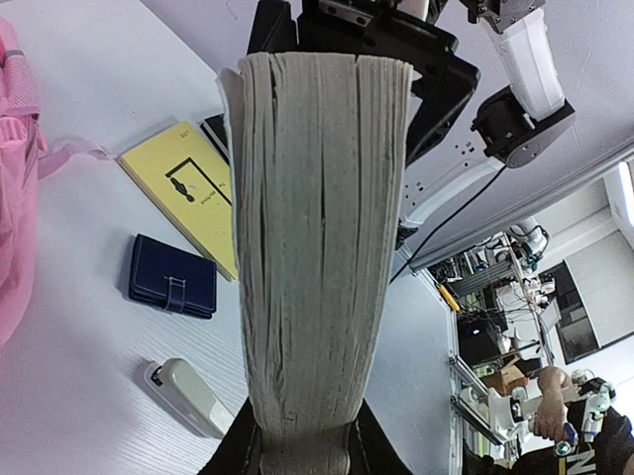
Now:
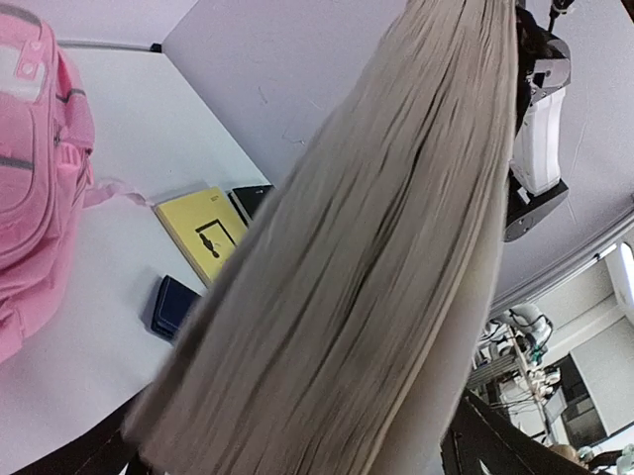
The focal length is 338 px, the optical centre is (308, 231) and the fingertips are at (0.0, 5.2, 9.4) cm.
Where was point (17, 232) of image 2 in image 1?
out of view
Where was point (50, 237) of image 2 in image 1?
[3, 233]
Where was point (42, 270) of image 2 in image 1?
[0, 275]
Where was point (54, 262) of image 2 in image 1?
[14, 257]
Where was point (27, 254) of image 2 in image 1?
out of view
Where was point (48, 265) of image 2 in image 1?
[6, 265]
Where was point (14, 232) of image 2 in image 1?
out of view
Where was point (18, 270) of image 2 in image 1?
out of view
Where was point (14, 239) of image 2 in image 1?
out of view
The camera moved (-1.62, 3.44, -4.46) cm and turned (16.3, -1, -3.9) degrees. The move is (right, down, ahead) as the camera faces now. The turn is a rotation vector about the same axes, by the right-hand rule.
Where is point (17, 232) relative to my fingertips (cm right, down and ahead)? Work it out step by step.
Match in image 1: out of view, so can't triangulate
Estimated depth ~ 19.3 cm
Right of the camera ~ -22.5 cm
Down from the camera ~ 0.1 cm
From the fingertips = (right, down, depth) - fingertips = (-22.5, 0.1, 19.3) - (0.0, 5.2, 9.4) = (-22.5, -5.1, 9.9) cm
Is that point where the fingertips would close? no
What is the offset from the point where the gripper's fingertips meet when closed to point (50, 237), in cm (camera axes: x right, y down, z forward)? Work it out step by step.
Match in image 1: (3, 233)
Lens distortion: too large to triangulate
Estimated depth ~ 23.2 cm
Right of the camera ~ -22.3 cm
Down from the camera ~ 0.5 cm
From the fingertips = (right, down, depth) - fingertips = (-22.3, 0.5, 23.2) - (0.0, 5.2, 9.4) = (-22.3, -4.7, 13.8) cm
Is that point where the fingertips would close? no
